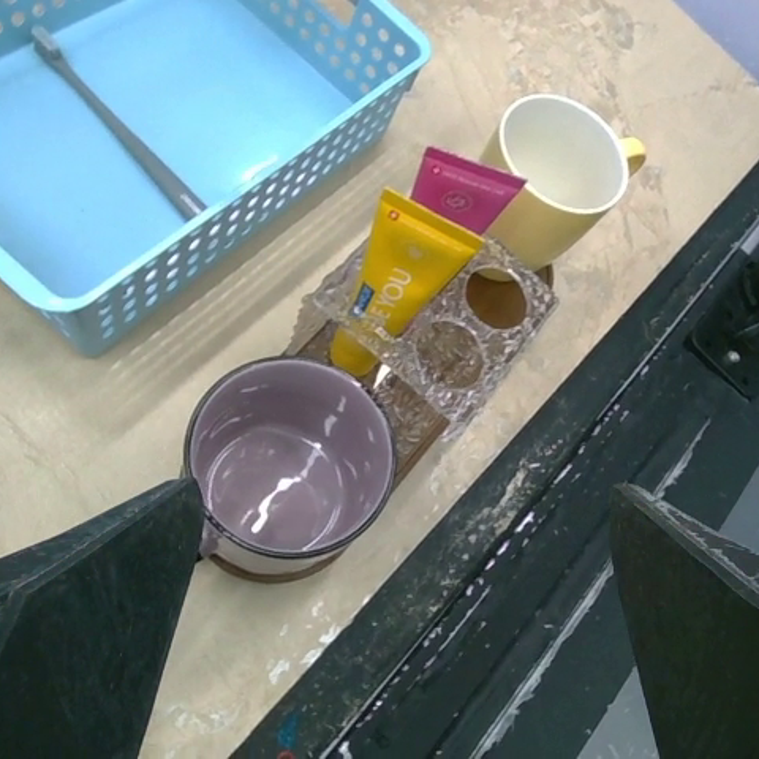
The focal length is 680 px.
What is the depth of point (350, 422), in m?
0.326
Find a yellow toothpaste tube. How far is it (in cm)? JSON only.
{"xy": [421, 249], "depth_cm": 29.0}
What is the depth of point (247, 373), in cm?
29.7
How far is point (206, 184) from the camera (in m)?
0.446
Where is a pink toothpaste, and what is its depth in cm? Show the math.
Location: (468, 190)
Opposite edges: (418, 177), (503, 206)
Span in pixels = √((503 − 418)² + (206 − 177)²) = 90 px
Actual span ≈ 4.1 cm
Depth = focal length × actual span / span in pixels = 680 × 4.1 / 90 = 31.0 cm
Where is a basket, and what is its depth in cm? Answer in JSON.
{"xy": [253, 86], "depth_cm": 48.7}
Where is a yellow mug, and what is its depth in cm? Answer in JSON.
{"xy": [555, 146], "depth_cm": 42.1}
